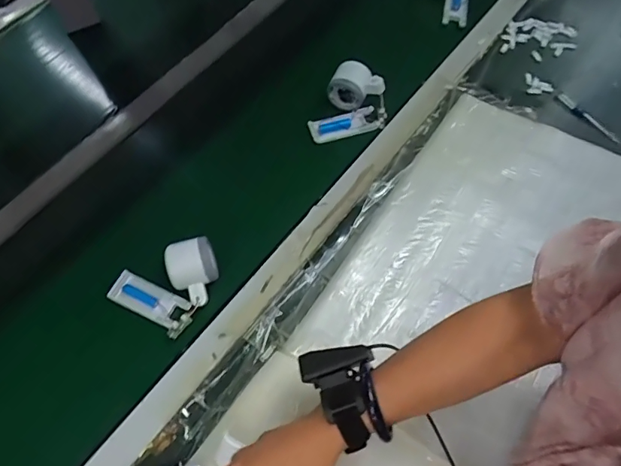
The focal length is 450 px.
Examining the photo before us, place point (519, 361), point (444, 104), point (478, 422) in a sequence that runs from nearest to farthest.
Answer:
1. point (519, 361)
2. point (478, 422)
3. point (444, 104)

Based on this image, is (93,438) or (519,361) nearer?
(519,361)

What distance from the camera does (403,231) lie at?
61.7cm

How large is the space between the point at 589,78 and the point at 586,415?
2.460 ft

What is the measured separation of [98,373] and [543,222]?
2.453ft

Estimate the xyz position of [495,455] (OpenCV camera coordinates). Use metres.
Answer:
(0.209, 0.251, 0.511)

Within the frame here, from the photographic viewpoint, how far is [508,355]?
1.244 feet

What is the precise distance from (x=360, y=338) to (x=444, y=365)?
19.2cm

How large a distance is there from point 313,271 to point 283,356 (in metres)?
0.12

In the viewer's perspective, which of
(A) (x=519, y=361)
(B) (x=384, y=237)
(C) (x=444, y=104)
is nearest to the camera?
(A) (x=519, y=361)

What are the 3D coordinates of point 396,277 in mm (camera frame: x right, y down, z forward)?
(112, 58, 590)

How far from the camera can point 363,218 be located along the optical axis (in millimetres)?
632

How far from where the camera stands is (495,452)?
0.51 meters

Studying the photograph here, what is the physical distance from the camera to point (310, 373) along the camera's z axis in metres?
0.43

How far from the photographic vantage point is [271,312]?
0.58m

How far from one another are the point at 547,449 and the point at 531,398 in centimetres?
21.4

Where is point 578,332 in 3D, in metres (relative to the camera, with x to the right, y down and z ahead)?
(0.184, 0.068, 0.311)

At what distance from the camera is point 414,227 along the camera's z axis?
0.62 m

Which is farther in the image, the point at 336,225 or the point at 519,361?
the point at 336,225

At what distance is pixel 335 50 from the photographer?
142.8 centimetres

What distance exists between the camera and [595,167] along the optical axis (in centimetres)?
65.8

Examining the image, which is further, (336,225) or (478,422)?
(336,225)

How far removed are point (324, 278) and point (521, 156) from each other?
13.31 inches
